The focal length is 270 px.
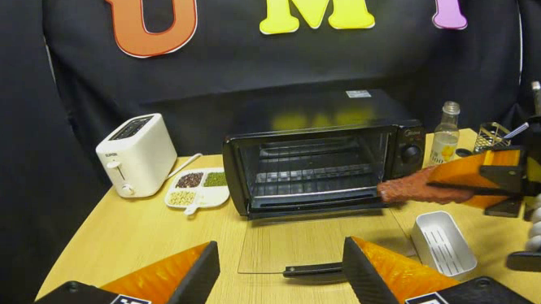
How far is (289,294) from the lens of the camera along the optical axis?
338 mm

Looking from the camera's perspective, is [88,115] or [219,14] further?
[88,115]

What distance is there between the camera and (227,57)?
0.701m

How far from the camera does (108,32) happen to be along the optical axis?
0.608 metres

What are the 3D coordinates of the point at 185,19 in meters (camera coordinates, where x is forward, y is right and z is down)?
(0.638, -0.256, -0.435)

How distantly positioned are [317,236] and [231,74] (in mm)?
549

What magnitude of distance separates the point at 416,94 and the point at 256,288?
788 mm

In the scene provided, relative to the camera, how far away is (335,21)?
670 mm

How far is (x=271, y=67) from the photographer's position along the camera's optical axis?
2.362 feet

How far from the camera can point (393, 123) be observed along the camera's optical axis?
385mm

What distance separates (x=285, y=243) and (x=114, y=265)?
0.339m

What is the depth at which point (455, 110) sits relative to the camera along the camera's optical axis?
0.437 metres

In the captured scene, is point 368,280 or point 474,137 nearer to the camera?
point 368,280

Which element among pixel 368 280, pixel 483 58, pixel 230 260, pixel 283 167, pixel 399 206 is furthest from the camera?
pixel 483 58

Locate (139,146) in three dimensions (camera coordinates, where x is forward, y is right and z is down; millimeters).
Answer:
(543, -301, -10)

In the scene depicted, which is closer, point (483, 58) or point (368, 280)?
point (368, 280)

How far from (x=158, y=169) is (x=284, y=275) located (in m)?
0.441

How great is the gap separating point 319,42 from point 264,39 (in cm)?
16.1

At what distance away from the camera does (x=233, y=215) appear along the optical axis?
51.9 centimetres

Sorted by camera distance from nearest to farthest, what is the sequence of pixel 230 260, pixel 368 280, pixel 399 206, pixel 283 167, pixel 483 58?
pixel 368 280 → pixel 230 260 → pixel 399 206 → pixel 283 167 → pixel 483 58

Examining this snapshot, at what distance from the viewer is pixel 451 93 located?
0.738 meters

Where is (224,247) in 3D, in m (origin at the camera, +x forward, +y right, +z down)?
(0.442, -0.086, 0.199)

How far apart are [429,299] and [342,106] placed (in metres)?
0.448
